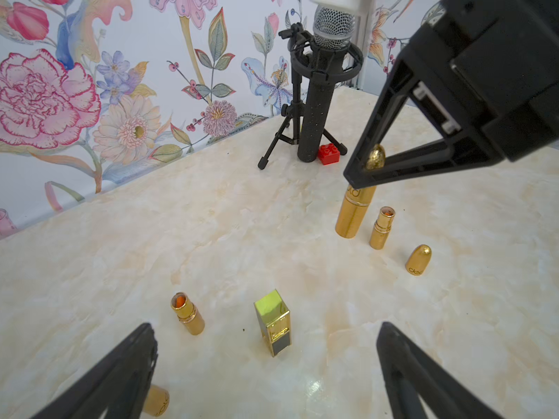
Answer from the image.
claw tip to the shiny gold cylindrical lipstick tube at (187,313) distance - 164 mm
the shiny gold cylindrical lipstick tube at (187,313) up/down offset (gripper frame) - down by 106 mm
